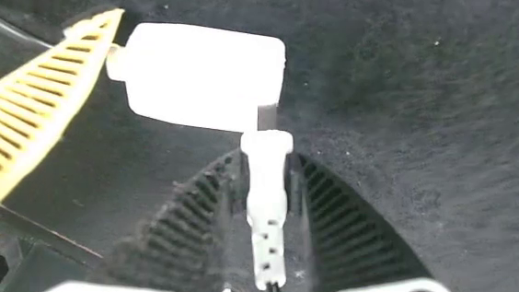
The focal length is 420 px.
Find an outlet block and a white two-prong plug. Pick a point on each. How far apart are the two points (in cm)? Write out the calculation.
Outlet block: pixel (204, 75), depth: about 12.9 cm
White two-prong plug: pixel (268, 211), depth: about 12.2 cm
Gap in the image plane: about 4.5 cm
Depth gap = 12.9 - 12.2 = 0.7 cm
Straight-line distance = sqrt(gap in the image plane^2 + depth gap^2) = sqrt(4.5^2 + 0.7^2) = 4.6 cm
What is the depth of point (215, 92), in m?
0.131
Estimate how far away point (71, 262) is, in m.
0.239
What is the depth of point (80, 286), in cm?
7.8
